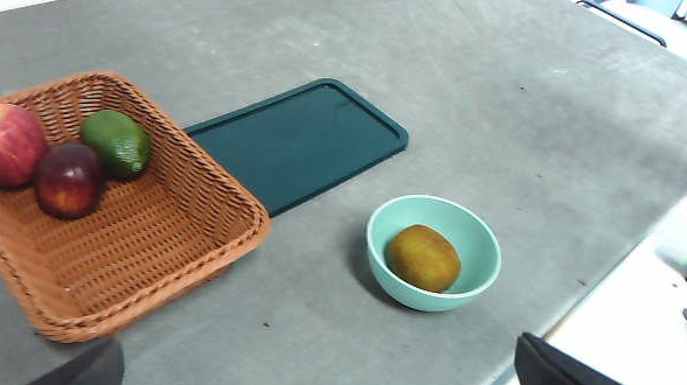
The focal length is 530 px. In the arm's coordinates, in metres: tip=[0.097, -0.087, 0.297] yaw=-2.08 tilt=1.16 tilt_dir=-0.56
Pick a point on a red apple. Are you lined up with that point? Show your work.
Red apple: pixel (2, 146)
Spot straight below the gripper: below the picture
Gap right in the picture ~ -0.257 m
Gap up in the picture ~ 0.311 m
Picture right, in the arm's axes = (cos(yaw), sin(yaw)) = (cos(-2.08), sin(-2.08)) = (-0.487, -0.873)
Picture up, in the arm's axes = (-sin(yaw), cos(yaw)) = (0.873, -0.487)
Move = gap right * picture right + gap up * picture up = -0.257 * (-0.487, -0.873) + 0.311 * (0.873, -0.487) = (0.397, 0.073) m
Goal = tip + move = (0.097, -0.087) + (0.397, 0.073) = (0.494, -0.014) m
Distance to move = sqrt(0.397**2 + 0.073**2) = 0.404 m
Lined up (within 0.02 m)? 0.404 >= 0.02, so no
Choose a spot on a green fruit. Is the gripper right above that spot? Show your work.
Green fruit: pixel (117, 138)
Spot straight below the gripper: below the picture
Gap right in the picture ~ -0.172 m
Gap up in the picture ~ 0.346 m
Picture right, in the arm's axes = (cos(yaw), sin(yaw)) = (cos(-2.08), sin(-2.08)) = (-0.487, -0.873)
Picture up, in the arm's axes = (-sin(yaw), cos(yaw)) = (0.873, -0.487)
Move = gap right * picture right + gap up * picture up = -0.172 * (-0.487, -0.873) + 0.346 * (0.873, -0.487) = (0.386, -0.018) m
Goal = tip + move = (0.097, -0.087) + (0.386, -0.018) = (0.483, -0.105) m
Distance to move = sqrt(0.386**2 + (-0.018)**2) = 0.386 m
Lined up (within 0.02 m)? 0.386 >= 0.02, so no
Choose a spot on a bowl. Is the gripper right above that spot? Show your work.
Bowl: pixel (472, 239)
Spot straight below the gripper: below the picture
Gap right in the picture ~ 0.171 m
Gap up in the picture ~ 0.287 m
Picture right, in the arm's axes = (cos(yaw), sin(yaw)) = (cos(-2.08), sin(-2.08)) = (-0.487, -0.873)
Picture up, in the arm's axes = (-sin(yaw), cos(yaw)) = (0.873, -0.487)
Move = gap right * picture right + gap up * picture up = 0.171 * (-0.487, -0.873) + 0.287 * (0.873, -0.487) = (0.167, -0.289) m
Goal = tip + move = (0.097, -0.087) + (0.167, -0.289) = (0.264, -0.376) m
Distance to move = sqrt(0.167**2 + (-0.289)**2) = 0.334 m
Lined up (within 0.02 m)? 0.334 >= 0.02, so no
